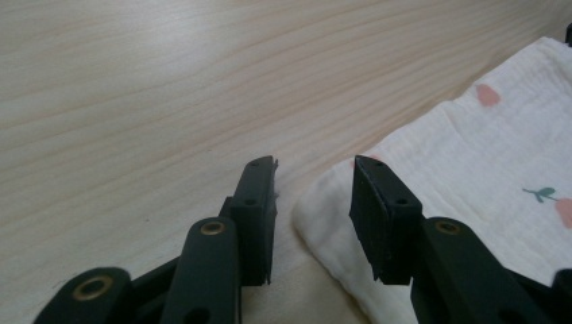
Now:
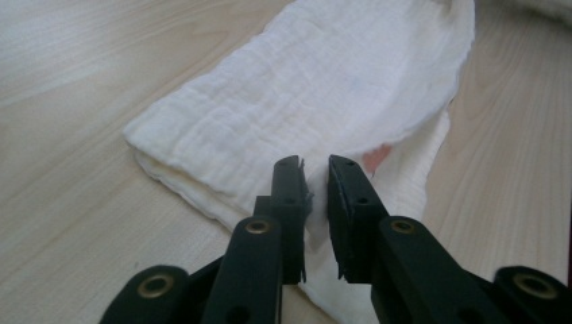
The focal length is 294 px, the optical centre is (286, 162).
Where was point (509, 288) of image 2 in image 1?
on the gripper
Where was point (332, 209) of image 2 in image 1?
on the gripper
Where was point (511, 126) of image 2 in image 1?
out of view
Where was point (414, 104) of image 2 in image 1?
out of view
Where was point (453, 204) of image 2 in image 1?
out of view
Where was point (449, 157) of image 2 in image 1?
out of view
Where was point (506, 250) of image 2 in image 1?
out of view
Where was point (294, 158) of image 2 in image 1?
moved
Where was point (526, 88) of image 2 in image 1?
out of view
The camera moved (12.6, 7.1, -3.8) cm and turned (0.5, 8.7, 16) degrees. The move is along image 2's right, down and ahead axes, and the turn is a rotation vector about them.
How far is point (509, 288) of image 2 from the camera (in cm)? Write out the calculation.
Same point in image 1: it moves with the camera, so can't triangulate
Depth by eye ≈ 5.4 cm
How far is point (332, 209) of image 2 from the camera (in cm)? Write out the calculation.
Same point in image 1: it moves with the camera, so can't triangulate
Depth by eye ≈ 9.3 cm
